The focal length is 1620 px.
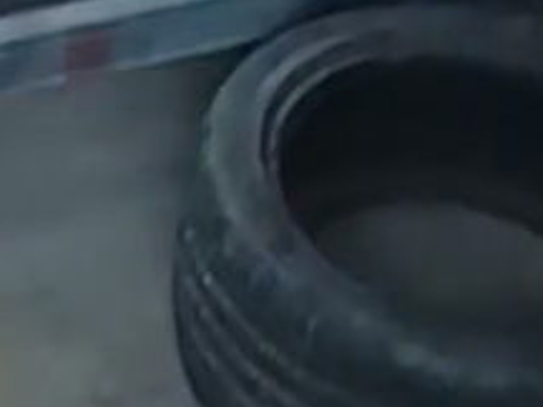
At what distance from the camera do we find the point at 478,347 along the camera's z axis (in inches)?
54.17

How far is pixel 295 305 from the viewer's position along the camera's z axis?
137.0 centimetres

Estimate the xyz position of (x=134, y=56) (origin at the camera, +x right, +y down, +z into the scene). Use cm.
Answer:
(-13.5, -14.6, 162.9)

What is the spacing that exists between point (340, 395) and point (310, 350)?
0.189ft

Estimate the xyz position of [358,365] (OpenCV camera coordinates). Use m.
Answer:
(0.074, 0.139, 1.389)

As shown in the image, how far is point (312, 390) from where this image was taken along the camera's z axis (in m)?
1.431

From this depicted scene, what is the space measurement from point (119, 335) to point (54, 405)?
9.9cm

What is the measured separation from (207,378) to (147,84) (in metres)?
0.345

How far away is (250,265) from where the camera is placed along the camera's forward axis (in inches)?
53.48

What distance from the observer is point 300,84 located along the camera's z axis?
1600 mm

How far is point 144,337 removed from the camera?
152.6cm

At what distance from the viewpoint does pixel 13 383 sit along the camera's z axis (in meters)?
1.563

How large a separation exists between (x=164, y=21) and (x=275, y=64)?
0.115 metres

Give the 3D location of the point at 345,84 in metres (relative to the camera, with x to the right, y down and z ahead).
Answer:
(0.076, -0.122, 1.665)

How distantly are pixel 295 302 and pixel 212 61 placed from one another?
363mm

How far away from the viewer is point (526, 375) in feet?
4.510

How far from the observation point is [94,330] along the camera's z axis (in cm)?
155.3
